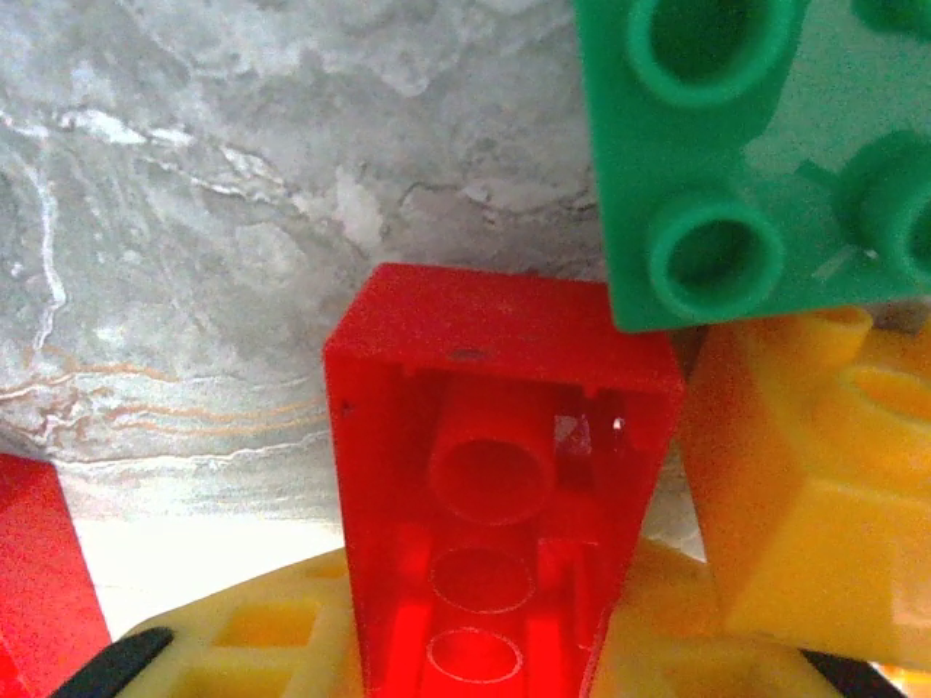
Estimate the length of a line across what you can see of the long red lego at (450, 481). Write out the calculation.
Real size ≈ 3.2 cm
Endpoints: (339, 481), (655, 481)
Apparent size = 655 - 339 = 316 px
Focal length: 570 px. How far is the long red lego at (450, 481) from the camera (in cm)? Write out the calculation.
Distance from the camera = focal length · real size / apparent size = 570 · 3.2 / 316 = 5.8 cm
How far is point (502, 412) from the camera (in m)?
0.056
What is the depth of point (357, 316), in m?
0.058
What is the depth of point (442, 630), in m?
0.076
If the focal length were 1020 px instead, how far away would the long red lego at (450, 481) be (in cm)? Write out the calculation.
Distance from the camera = focal length · real size / apparent size = 1020 · 3.2 / 316 = 10.3 cm
